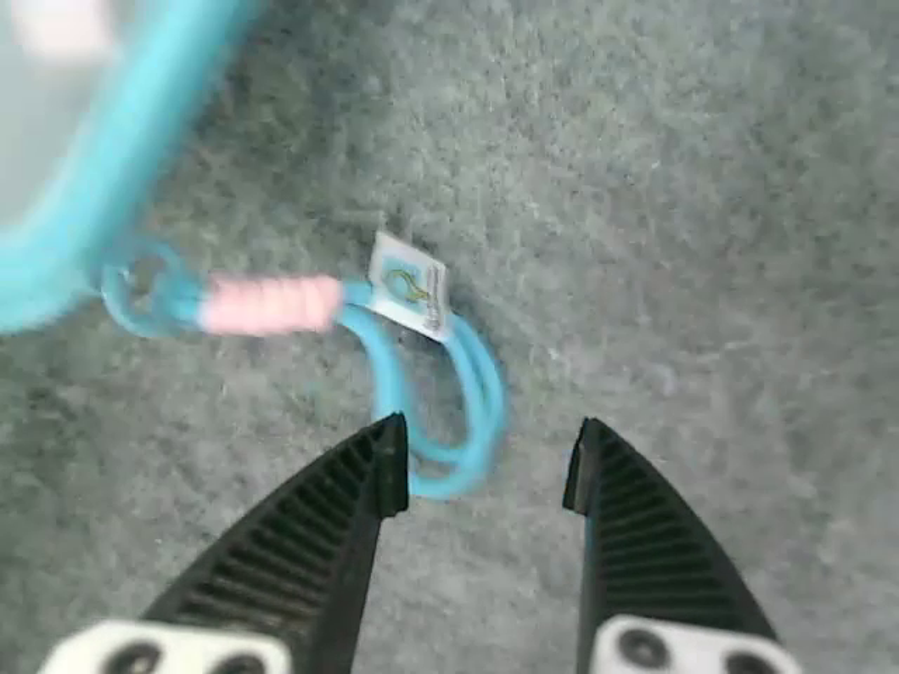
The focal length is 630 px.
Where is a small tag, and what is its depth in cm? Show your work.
Position in the image: (408, 277)
Edges: (370, 268), (446, 304)
Apparent size = sqrt((446 - 370)**2 + (304 - 268)**2) = 84 px
True size ~ 2.8 cm
Distance from the camera = focal length * true size / apparent size = 630 * 2.8 / 84 = 21.0 cm
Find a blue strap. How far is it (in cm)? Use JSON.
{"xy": [482, 424], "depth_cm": 21.7}
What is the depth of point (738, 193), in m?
0.209
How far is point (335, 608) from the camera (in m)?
0.088
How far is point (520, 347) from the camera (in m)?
0.218
